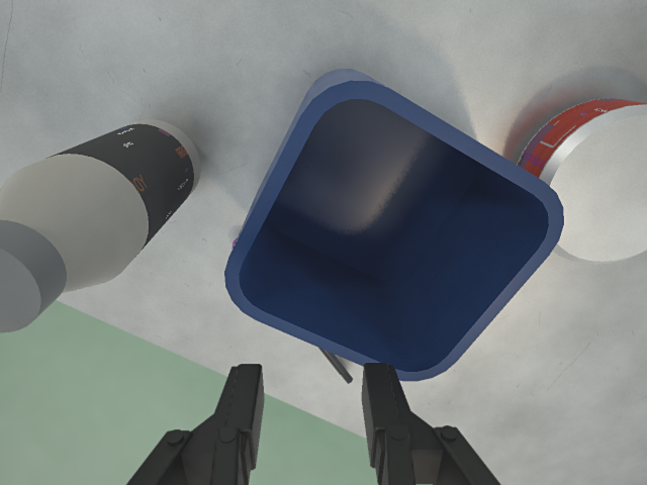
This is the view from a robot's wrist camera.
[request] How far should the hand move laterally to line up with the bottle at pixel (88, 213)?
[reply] left by 2.9 inches
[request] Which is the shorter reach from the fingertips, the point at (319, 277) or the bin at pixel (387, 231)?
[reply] the point at (319, 277)
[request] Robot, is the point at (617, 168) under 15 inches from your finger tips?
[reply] yes
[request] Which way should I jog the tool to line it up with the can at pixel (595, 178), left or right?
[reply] right
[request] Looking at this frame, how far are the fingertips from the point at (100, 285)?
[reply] 7.3 inches
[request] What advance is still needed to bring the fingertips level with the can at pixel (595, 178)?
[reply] 3.2 inches
